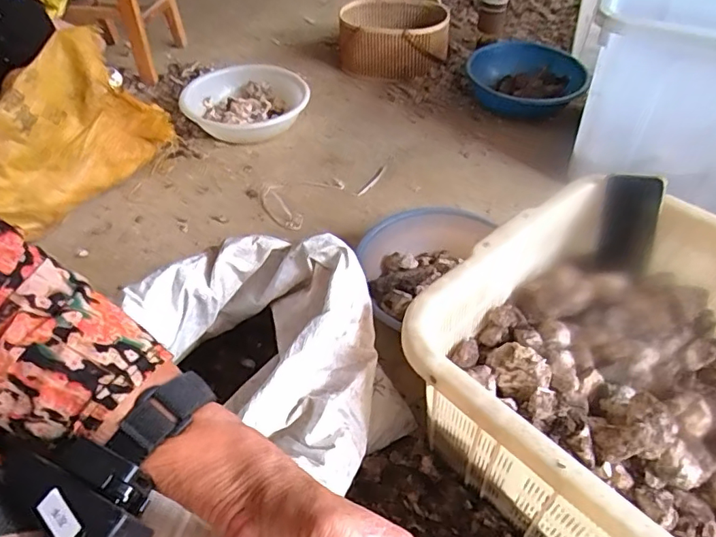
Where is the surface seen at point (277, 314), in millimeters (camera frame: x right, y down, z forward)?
(-98, 57, 630)

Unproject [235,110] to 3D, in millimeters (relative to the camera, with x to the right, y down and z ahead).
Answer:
(-315, -406, 1385)

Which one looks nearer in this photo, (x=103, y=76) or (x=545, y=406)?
(x=545, y=406)

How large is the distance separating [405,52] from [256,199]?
65.6cm

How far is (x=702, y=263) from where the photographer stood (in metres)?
0.688

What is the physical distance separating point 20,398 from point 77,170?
3.082ft

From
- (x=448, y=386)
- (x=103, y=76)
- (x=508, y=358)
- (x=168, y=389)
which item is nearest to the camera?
(x=168, y=389)

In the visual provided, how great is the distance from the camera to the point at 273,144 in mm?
1365

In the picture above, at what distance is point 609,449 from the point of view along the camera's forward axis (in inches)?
22.07

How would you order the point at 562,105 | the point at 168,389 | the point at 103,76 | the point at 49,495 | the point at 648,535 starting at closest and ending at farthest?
the point at 49,495 < the point at 168,389 < the point at 648,535 < the point at 103,76 < the point at 562,105

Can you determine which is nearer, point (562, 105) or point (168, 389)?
point (168, 389)

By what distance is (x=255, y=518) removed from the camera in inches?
9.32

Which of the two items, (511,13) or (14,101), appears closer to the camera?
(14,101)

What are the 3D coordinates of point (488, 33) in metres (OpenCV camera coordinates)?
(0.403, -0.719, 1.635)

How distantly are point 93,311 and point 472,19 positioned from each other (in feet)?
5.987

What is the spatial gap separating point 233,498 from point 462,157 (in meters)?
1.120

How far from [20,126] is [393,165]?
74.8 cm

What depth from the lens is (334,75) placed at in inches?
62.54

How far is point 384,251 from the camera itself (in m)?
1.036

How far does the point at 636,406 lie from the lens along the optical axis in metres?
0.588

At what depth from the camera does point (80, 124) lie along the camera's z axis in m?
1.089

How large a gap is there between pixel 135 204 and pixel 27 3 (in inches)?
18.89

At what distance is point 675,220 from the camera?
26.89 inches
